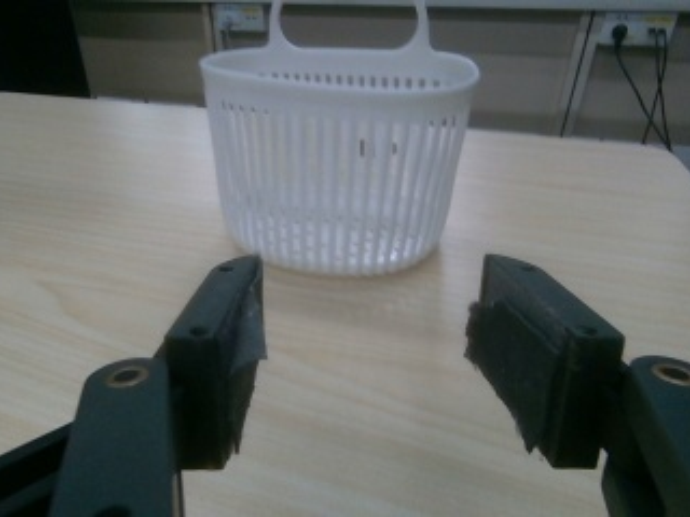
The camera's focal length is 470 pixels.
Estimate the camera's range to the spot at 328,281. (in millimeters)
241 millimetres
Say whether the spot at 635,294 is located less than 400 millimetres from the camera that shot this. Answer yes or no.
yes
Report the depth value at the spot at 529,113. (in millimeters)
1486 millimetres
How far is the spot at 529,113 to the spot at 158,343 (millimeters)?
1528 millimetres
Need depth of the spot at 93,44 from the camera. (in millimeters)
1752 millimetres
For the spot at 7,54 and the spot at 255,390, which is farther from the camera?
the spot at 7,54
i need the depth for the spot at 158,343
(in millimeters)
198 millimetres
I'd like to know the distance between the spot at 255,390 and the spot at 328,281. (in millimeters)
79 millimetres
